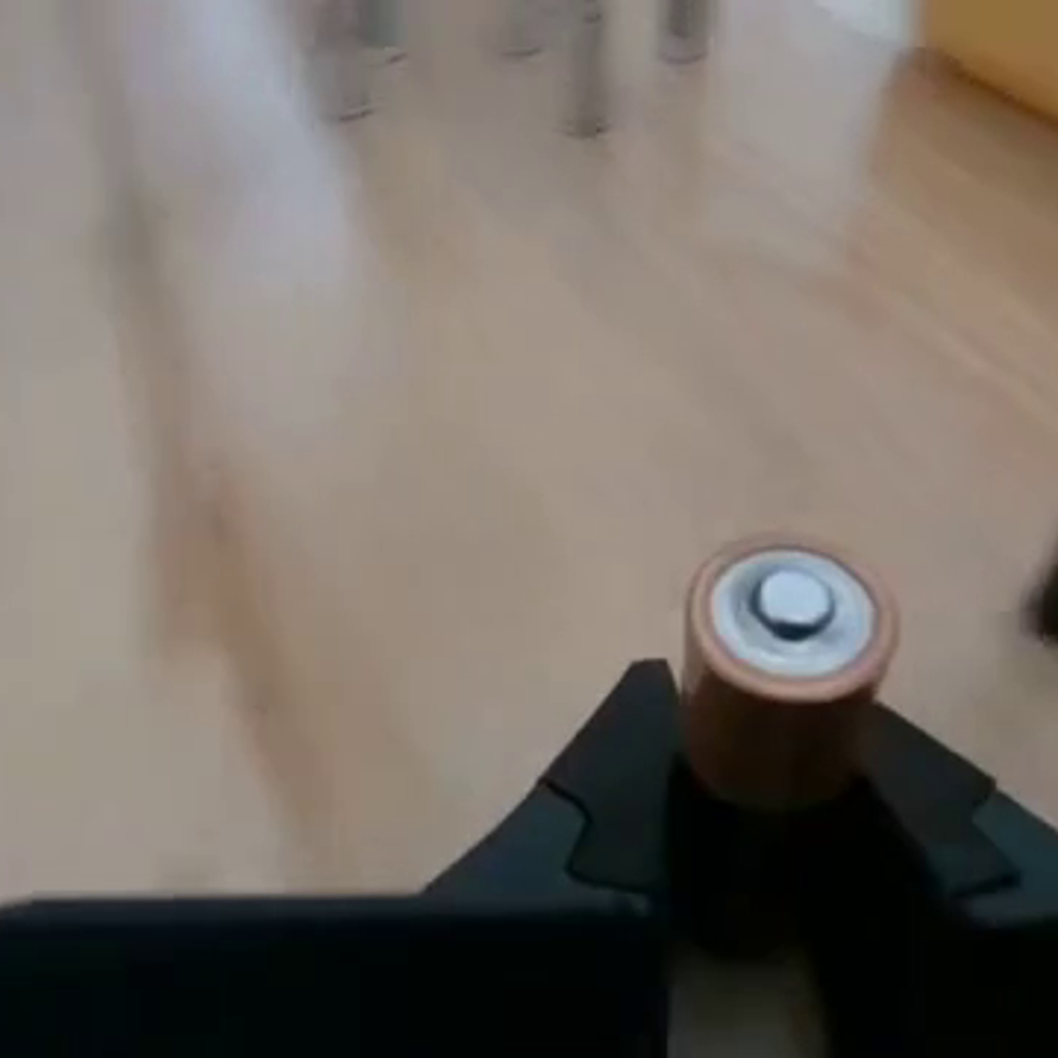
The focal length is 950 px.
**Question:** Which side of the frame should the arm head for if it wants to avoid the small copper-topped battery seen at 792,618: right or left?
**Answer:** Left

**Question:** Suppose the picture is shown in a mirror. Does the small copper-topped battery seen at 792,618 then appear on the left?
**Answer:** Yes

